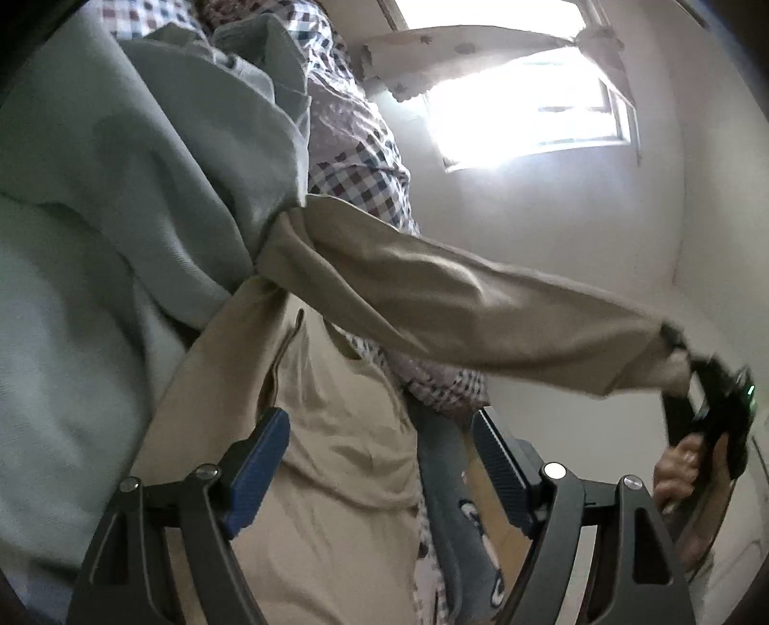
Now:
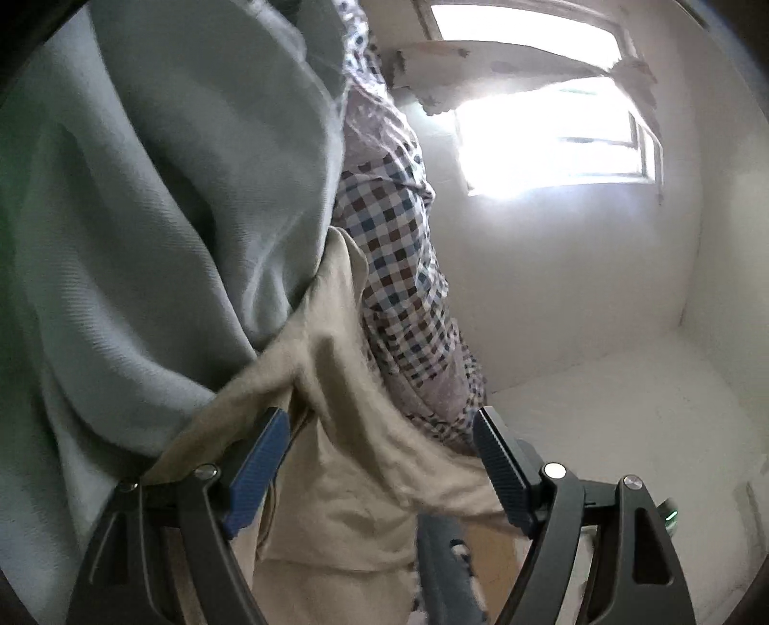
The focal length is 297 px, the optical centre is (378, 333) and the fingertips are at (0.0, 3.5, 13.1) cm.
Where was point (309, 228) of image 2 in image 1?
[288, 206]
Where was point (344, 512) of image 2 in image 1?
[345, 447]
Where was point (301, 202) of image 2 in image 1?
[282, 190]
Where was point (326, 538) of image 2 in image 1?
[327, 464]
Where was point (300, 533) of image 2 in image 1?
[300, 449]
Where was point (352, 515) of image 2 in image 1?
[352, 451]
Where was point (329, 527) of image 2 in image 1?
[330, 456]
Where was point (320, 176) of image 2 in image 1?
[293, 173]
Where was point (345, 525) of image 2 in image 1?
[346, 458]
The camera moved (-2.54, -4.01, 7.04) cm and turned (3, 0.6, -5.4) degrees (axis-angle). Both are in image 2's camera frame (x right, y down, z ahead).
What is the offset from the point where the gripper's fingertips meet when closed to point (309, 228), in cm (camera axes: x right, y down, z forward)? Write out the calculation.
Match in image 1: (288, 206)
Lens distortion: too large to triangulate
Depth by eye: about 13.5 cm
Right of the camera: about -3.4 cm
Down from the camera: about -5.1 cm
From the fingertips = (right, down, depth) - fingertips = (-3.4, -5.1, 13.5) - (0.0, 3.5, 13.1) = (-3.4, -8.6, 0.4) cm
Would the fingertips close on that exact spot? no
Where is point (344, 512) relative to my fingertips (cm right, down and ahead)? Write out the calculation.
Match in image 1: (345, 447)
Lens distortion: too large to triangulate
Depth by eye: about 29.0 cm
Right of the camera: about -3.8 cm
Down from the camera: about 20.2 cm
From the fingertips = (right, down, depth) - fingertips = (-3.8, 20.2, 29.0) - (0.0, 3.5, 13.1) = (-3.8, 16.7, 15.9) cm
Would the fingertips close on that exact spot? no
